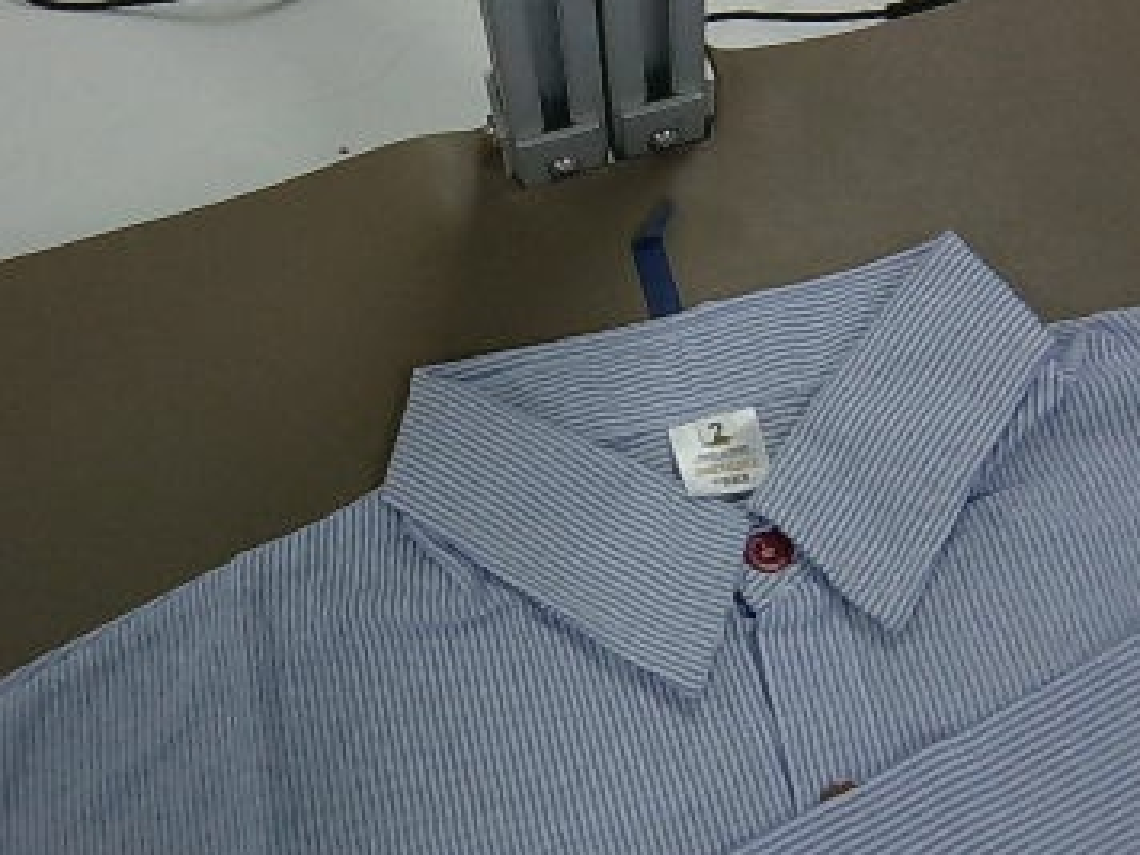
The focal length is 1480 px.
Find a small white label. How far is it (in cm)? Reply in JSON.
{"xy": [722, 456], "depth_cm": 42.2}
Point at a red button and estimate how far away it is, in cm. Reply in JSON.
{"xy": [773, 552], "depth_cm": 40.6}
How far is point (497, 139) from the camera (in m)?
0.467
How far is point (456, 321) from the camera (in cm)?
45.3
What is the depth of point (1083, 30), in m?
0.473
